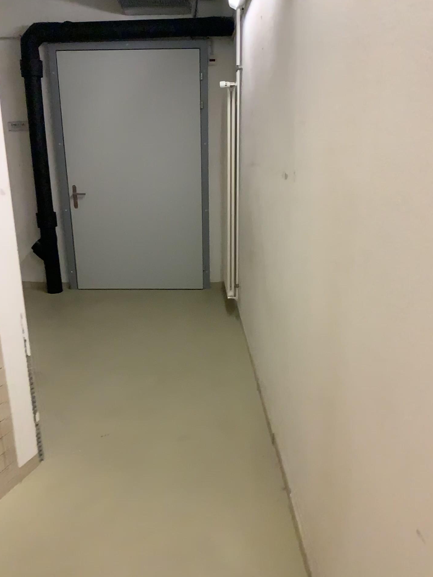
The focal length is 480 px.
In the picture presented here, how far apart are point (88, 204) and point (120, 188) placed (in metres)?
0.37

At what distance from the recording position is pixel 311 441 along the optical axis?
1.58 meters

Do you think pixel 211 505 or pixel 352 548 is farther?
pixel 211 505

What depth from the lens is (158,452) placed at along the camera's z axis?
2.40 metres

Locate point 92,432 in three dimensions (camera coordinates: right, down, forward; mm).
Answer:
(-653, 759, 2563)

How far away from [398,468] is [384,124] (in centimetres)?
65

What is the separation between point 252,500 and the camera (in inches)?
82.1

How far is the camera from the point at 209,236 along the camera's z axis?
16.1 ft

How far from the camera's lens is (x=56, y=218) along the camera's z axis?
488 cm

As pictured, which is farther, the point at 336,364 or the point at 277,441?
the point at 277,441

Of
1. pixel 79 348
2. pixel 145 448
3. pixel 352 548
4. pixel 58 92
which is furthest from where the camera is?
pixel 58 92

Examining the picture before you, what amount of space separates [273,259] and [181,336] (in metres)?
1.74

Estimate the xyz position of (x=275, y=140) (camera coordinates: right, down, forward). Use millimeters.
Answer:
(267, -672, 2194)

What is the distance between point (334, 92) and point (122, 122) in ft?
12.4

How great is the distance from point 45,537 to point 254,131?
233 cm

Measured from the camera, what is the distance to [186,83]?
4.56 meters

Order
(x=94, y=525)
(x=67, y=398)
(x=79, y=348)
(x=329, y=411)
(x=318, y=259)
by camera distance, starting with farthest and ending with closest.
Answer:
(x=79, y=348) → (x=67, y=398) → (x=94, y=525) → (x=318, y=259) → (x=329, y=411)

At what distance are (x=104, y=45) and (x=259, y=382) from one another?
11.2ft

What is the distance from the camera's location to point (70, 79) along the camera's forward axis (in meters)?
4.56

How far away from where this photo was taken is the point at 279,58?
2.05 meters

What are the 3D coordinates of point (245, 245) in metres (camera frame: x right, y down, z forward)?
(0.21, -0.31, 3.45)

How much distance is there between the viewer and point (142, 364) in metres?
3.40

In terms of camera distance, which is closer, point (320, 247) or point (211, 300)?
point (320, 247)
